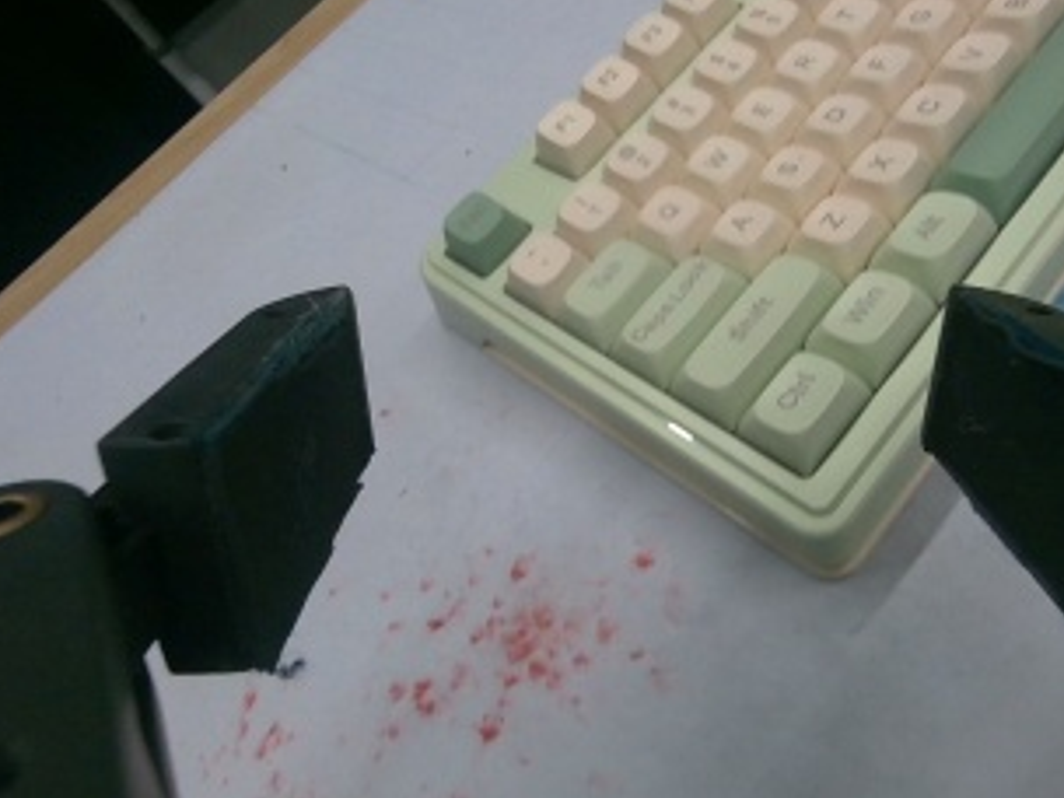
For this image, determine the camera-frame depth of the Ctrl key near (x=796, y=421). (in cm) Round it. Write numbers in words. fifteen centimetres
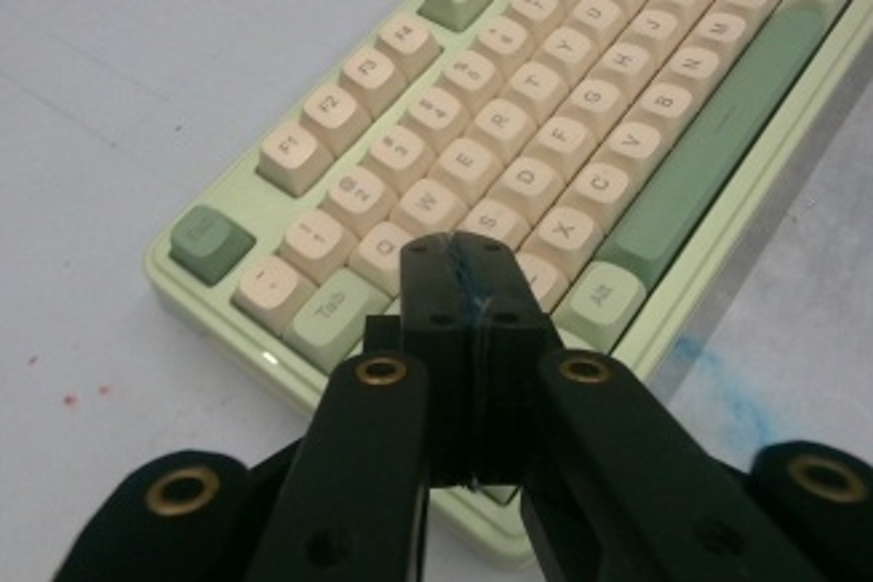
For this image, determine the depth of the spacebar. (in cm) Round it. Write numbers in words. sixteen centimetres
